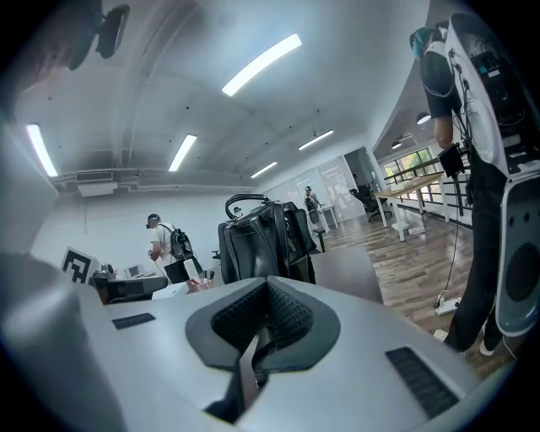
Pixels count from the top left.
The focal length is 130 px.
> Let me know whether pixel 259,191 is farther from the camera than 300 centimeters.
yes
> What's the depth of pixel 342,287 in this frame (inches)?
around 12.6 inches
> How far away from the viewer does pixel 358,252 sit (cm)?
around 48.1 centimeters
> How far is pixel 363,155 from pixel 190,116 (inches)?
around 237.5 inches
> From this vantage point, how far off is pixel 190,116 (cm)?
around 221.1 centimeters
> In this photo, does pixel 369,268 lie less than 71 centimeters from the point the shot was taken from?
yes
